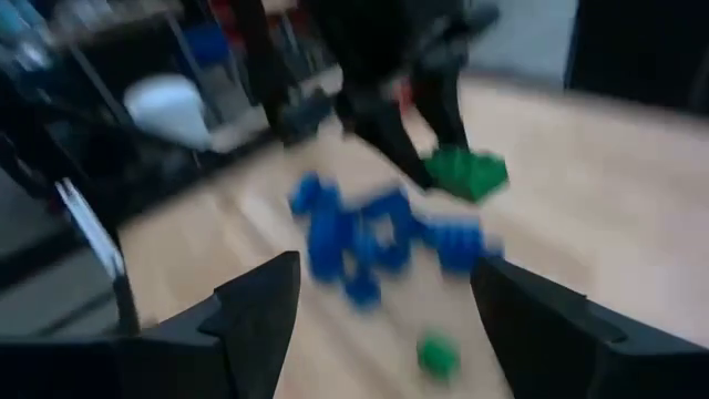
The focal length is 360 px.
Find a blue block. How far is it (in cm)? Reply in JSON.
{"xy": [304, 197], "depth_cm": 52.2}
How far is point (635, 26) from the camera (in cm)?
118.9
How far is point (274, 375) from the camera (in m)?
0.082
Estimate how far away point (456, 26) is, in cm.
25.7
